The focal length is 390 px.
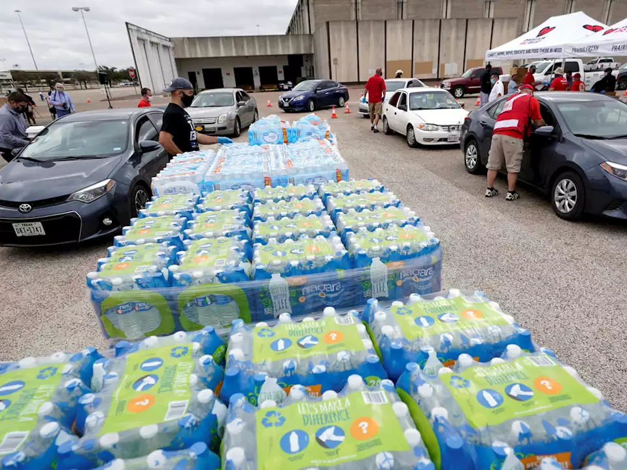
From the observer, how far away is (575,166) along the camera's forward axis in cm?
499

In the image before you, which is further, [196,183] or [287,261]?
[196,183]

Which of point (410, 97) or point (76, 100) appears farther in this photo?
point (76, 100)

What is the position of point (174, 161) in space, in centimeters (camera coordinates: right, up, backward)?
(-167, 90, -503)

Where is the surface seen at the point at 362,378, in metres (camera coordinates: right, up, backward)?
(0.20, -0.59, -1.60)

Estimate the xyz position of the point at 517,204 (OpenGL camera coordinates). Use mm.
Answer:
(3284, 482, -6013)

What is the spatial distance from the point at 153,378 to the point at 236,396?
0.37 metres

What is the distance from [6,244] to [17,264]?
0.26 metres

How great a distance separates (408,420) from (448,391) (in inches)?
7.5

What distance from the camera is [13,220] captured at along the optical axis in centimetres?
500

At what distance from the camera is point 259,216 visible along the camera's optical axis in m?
3.24

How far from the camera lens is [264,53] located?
41.4 meters

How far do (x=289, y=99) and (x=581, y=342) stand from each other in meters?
17.9

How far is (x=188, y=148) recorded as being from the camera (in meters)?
6.08

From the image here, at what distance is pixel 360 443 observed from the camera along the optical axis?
48.5 inches

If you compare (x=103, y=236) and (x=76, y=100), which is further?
(x=76, y=100)

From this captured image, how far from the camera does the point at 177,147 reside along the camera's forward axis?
19.5 ft

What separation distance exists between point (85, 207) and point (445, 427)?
506cm

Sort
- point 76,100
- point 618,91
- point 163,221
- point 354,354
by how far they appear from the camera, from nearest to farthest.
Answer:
point 354,354 → point 163,221 → point 618,91 → point 76,100

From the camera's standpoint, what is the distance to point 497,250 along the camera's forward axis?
15.1ft

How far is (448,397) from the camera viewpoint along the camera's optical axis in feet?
4.47

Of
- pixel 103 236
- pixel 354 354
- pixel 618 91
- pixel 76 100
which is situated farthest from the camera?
pixel 76 100

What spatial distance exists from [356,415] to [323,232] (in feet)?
5.48
